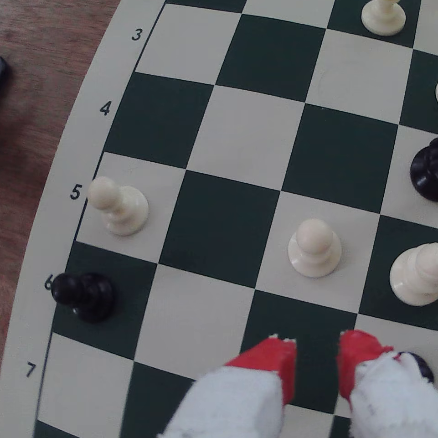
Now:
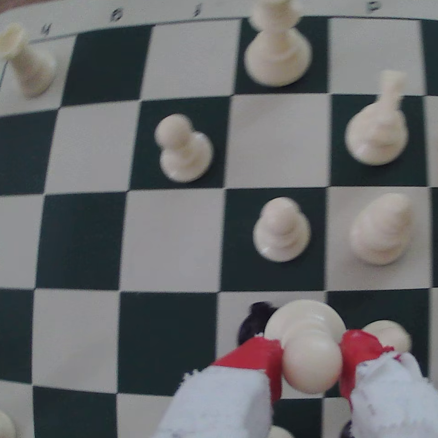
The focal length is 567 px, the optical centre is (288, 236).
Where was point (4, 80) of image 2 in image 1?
out of view
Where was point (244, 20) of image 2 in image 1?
out of view
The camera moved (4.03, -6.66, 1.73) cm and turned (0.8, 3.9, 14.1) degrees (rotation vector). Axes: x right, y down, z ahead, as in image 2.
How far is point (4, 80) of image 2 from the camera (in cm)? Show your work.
Match in image 1: out of view, so can't triangulate
Depth ≈ 21.7 cm
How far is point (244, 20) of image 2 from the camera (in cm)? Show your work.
Match in image 1: out of view, so can't triangulate
Depth ≈ 21.7 cm
